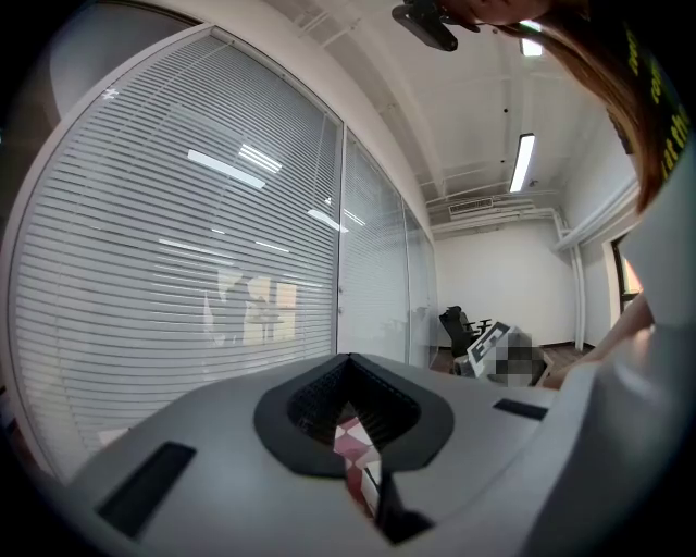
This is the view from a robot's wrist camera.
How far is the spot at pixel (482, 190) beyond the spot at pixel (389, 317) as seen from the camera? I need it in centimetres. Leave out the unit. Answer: 127.7
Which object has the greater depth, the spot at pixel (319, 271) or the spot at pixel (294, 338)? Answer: spot at pixel (319, 271)
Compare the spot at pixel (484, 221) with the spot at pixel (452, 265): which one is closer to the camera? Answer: spot at pixel (484, 221)
